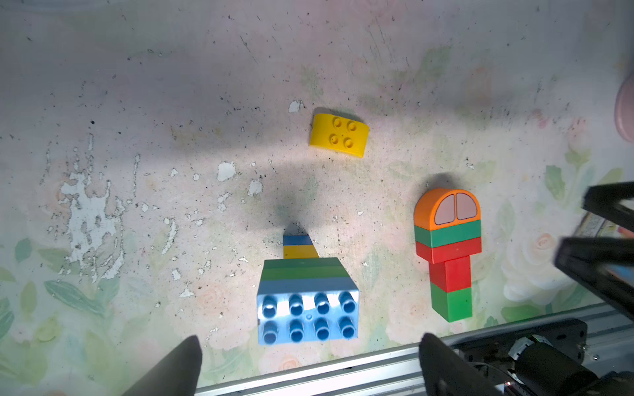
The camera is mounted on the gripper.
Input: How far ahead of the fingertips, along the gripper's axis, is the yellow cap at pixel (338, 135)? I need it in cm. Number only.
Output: 18.2
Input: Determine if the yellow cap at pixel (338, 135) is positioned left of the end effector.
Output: no
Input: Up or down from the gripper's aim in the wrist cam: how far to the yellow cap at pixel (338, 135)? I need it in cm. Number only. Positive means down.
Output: -4.9
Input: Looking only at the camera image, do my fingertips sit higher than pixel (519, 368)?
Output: yes
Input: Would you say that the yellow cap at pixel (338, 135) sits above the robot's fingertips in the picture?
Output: yes
